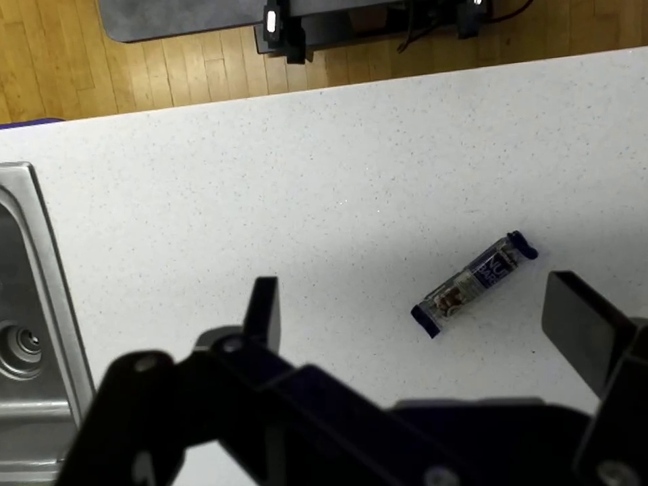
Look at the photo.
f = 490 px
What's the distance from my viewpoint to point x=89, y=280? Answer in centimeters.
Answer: around 66.4 centimeters
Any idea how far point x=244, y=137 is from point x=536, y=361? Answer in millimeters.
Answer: around 457 millimeters
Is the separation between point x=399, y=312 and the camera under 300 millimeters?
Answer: no
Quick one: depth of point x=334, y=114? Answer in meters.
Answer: around 0.570 meters
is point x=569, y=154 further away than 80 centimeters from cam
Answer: no
